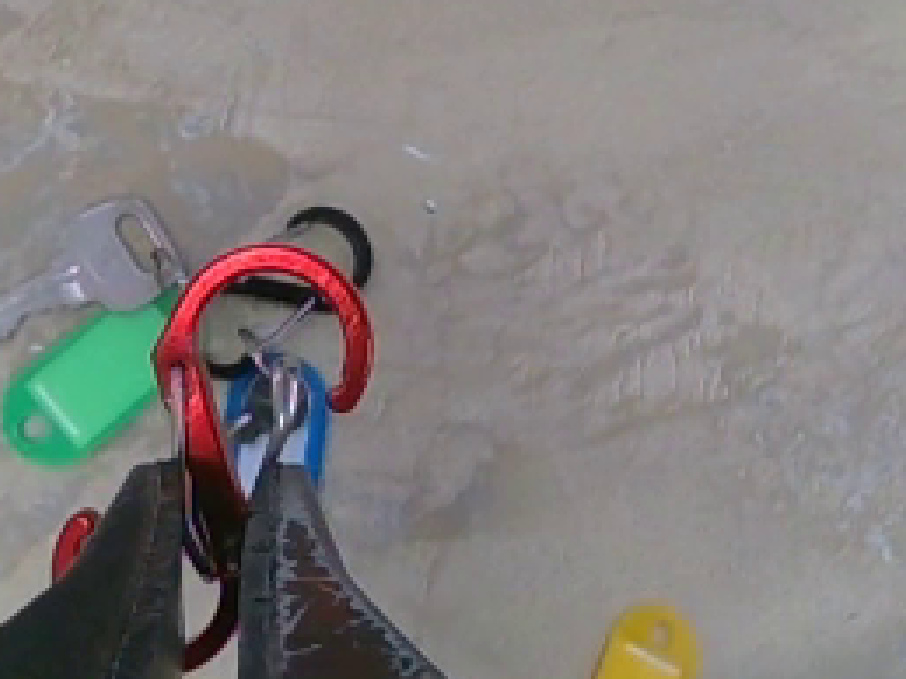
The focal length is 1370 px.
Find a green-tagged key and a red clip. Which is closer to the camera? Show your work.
Green-tagged key: at (85, 386), depth ≈ 28.5 cm
Red clip: at (218, 502), depth ≈ 13.0 cm
Depths: 13.0 < 28.5
Closer: red clip
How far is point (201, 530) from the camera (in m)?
0.125
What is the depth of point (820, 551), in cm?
32.4
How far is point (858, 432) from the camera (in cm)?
33.3
